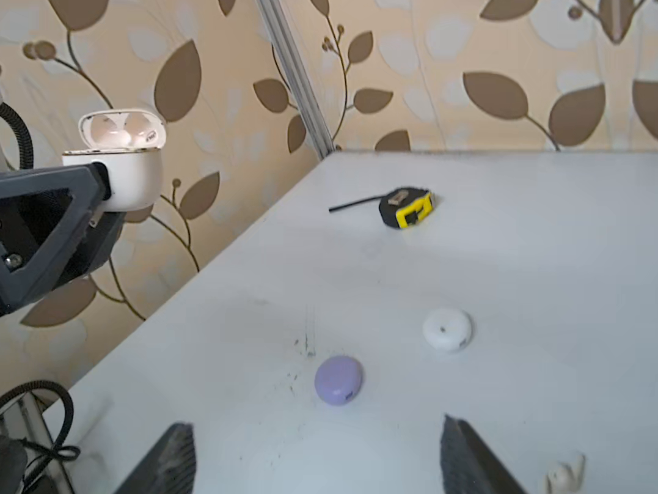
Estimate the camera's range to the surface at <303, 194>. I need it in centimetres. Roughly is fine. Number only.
85
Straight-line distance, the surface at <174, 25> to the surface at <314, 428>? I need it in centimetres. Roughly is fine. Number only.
68
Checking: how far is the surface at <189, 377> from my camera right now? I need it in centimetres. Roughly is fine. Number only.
56
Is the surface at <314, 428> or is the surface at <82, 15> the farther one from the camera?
surface at <82, 15>
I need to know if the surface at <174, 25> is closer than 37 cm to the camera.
no
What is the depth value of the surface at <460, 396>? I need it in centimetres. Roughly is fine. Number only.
40
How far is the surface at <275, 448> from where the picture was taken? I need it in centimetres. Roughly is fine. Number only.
43
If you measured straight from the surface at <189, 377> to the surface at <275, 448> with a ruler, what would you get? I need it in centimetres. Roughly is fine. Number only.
19
